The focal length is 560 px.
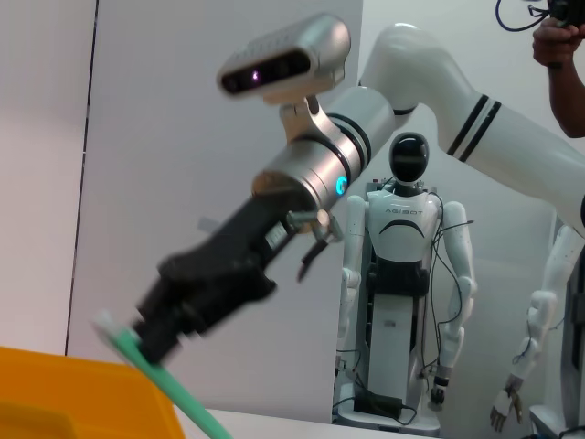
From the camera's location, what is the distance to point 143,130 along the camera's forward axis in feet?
2.747

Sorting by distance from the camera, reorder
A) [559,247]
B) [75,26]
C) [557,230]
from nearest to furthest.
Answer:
[75,26] < [559,247] < [557,230]

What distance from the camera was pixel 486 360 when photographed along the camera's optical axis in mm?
2599

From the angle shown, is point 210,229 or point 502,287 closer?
point 210,229

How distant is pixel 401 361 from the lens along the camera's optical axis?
8.064 ft

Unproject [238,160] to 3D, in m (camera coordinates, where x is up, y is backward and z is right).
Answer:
(0.091, -0.818, -0.071)

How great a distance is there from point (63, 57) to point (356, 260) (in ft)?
5.749

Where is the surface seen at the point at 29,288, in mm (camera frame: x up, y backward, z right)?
(-88, -745, -340)

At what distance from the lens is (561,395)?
242.9cm

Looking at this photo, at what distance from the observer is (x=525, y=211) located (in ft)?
8.476

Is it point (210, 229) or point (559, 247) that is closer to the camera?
point (210, 229)

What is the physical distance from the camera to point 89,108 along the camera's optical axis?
85.1 centimetres

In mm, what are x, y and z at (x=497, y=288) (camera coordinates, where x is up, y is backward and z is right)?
(-308, -2599, 978)

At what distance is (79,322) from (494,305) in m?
2.187

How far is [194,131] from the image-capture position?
2.718ft

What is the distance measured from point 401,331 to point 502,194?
0.788 metres

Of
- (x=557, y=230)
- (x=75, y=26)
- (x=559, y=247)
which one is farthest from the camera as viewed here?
(x=557, y=230)

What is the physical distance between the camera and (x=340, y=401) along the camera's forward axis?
2.458 metres

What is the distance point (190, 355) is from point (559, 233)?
190.9cm

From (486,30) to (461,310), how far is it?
1276 millimetres

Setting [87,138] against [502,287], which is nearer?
[87,138]

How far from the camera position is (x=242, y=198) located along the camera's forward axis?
815 millimetres

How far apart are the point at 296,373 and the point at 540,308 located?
5.707 feet
